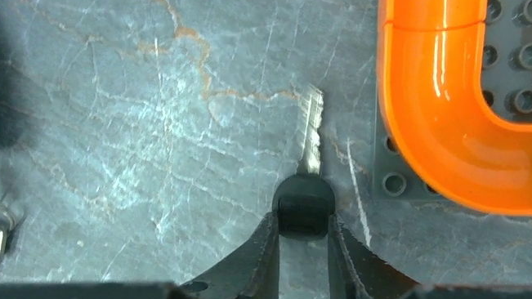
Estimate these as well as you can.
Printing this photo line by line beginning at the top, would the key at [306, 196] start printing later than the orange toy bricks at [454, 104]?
Yes
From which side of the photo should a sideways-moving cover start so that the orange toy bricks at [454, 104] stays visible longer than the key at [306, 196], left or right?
Left
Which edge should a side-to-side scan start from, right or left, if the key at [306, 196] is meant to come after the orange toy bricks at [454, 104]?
Right
